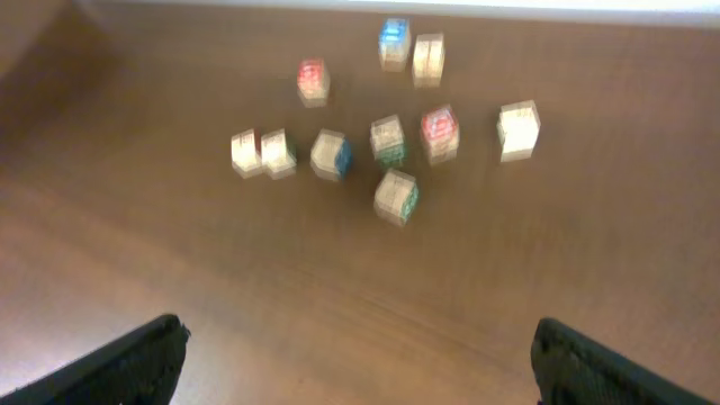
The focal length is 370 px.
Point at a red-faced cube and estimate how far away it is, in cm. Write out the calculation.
Location: (439, 128)
Opposite edges: (433, 111), (448, 158)
Apparent size = sqrt((448 - 433)**2 + (158 - 111)**2) = 49 px
Actual size ~ 5.2 cm
Depth = focal length * actual size / apparent size = 370 * 5.2 / 49 = 39.3 cm
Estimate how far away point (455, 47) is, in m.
0.450
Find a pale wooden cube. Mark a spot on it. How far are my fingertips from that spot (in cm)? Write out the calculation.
Where the fingertips would meet: at (355, 335), depth ~ 9.5 cm
Pale wooden cube: at (429, 57), depth ~ 41.5 cm
Forward = object depth - fingertip depth = 41.5 - 9.5 = 32.0 cm
Right of the fingertips ~ 8.3 cm
Down from the fingertips ~ -19.8 cm
Total distance = sqrt(forward**2 + right**2 + down**2) = sqrt(32.0**2 + 8.3**2 + (-19.8)**2) = 38.5 cm
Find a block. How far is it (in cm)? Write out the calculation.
Location: (331, 155)
Opposite edges: (312, 149), (350, 162)
Apparent size = sqrt((350 - 312)**2 + (162 - 149)**2) = 40 px
Actual size ~ 4.5 cm
Depth = focal length * actual size / apparent size = 370 * 4.5 / 40 = 41.6 cm
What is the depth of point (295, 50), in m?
0.531
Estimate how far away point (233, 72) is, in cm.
54.6
